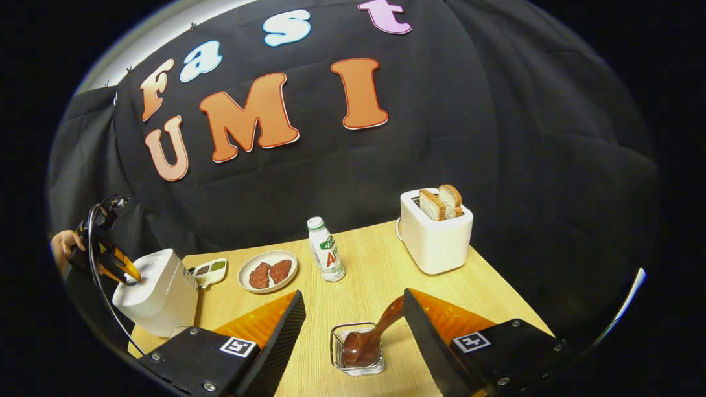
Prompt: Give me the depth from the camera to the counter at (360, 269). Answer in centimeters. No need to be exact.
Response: About 54 cm from the camera.

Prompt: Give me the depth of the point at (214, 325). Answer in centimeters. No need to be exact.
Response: About 35 cm from the camera.

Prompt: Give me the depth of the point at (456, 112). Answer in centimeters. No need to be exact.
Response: About 66 cm from the camera.

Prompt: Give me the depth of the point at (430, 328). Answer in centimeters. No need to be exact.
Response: About 8 cm from the camera.

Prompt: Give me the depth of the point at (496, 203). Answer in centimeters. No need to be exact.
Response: About 76 cm from the camera.

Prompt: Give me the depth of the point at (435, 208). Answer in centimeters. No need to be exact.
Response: About 42 cm from the camera.

